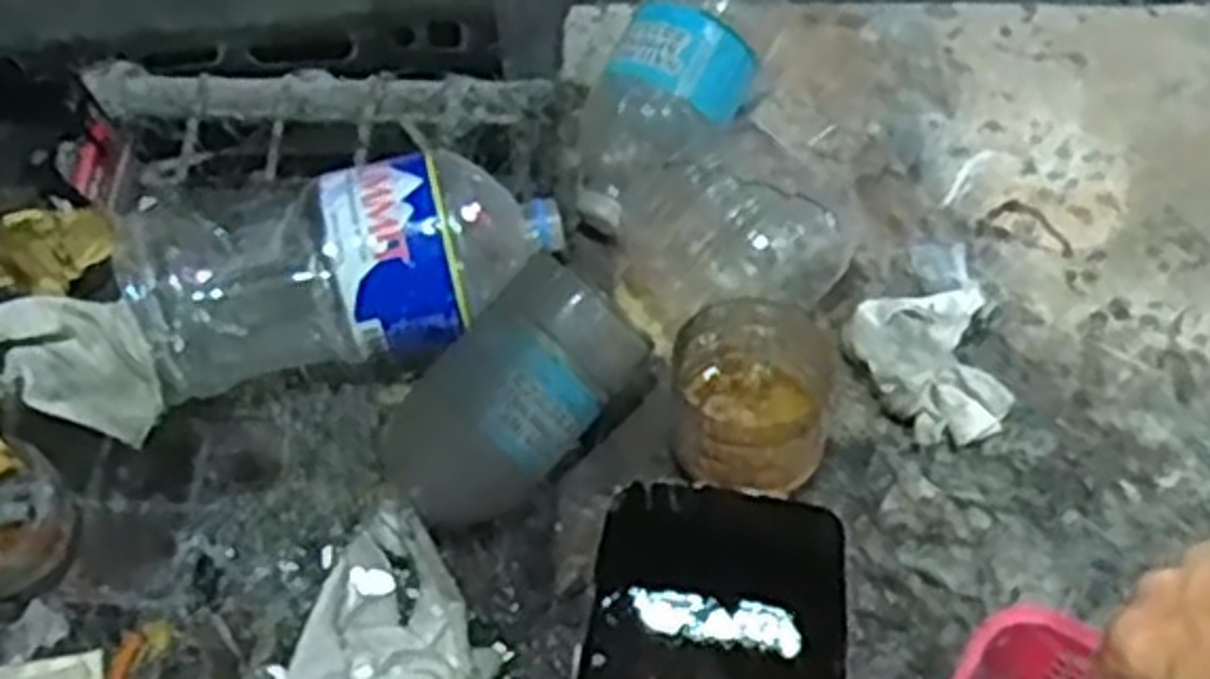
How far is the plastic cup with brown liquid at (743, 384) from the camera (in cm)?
62.0
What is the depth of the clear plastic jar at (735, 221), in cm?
67.3
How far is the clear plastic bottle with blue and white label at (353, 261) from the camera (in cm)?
66.8
